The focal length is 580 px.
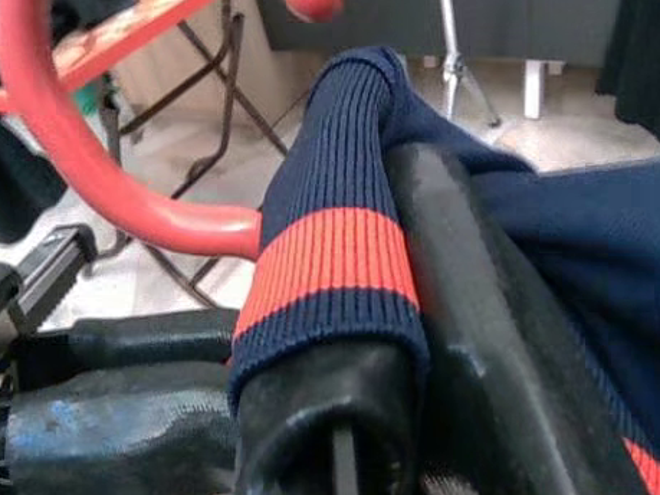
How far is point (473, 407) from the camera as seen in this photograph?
0.235 ft

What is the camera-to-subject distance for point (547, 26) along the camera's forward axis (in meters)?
1.139

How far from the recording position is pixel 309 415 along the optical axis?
0.067m

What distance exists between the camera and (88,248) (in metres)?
0.181

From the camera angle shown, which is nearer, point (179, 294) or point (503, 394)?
point (503, 394)

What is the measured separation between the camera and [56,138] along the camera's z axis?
100 millimetres

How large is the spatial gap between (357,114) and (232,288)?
3.688 feet

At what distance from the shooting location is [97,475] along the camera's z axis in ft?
0.391

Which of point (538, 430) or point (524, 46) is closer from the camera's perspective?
point (538, 430)

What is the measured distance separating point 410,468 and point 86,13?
2.341ft

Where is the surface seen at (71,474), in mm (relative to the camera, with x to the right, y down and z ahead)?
(-52, 46, 119)

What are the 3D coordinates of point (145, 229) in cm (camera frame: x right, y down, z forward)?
(-3.4, -0.3, 10.7)

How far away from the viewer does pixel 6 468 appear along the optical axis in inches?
4.90

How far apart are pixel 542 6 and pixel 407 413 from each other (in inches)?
48.24

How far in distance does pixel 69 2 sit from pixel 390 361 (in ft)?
2.298

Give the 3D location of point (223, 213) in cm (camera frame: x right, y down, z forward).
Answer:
(-1.9, -0.6, 10.6)

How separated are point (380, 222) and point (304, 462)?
29 mm

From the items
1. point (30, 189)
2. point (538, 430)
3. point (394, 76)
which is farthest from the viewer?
point (30, 189)

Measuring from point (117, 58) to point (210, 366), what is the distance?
1.955 ft

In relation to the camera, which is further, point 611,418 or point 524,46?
point 524,46

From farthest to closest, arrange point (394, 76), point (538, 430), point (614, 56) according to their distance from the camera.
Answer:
point (614, 56) → point (394, 76) → point (538, 430)

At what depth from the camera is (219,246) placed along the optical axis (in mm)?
107

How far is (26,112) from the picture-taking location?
10.0 centimetres
